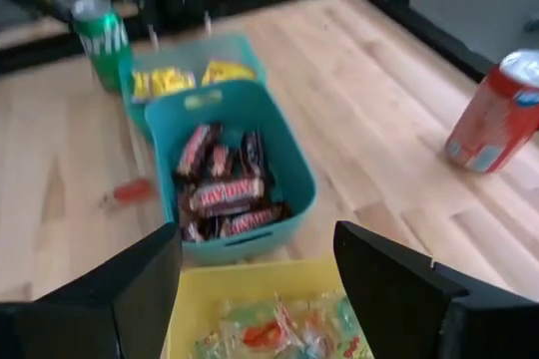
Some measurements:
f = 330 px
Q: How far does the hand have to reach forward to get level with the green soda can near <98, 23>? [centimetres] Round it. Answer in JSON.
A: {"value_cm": 38}
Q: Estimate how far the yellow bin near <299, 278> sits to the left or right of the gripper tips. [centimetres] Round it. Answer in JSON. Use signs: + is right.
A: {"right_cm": 5}
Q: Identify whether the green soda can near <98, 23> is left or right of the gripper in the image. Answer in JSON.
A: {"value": "left"}
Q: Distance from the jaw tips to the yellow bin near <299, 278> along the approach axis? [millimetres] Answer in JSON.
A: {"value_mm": 138}
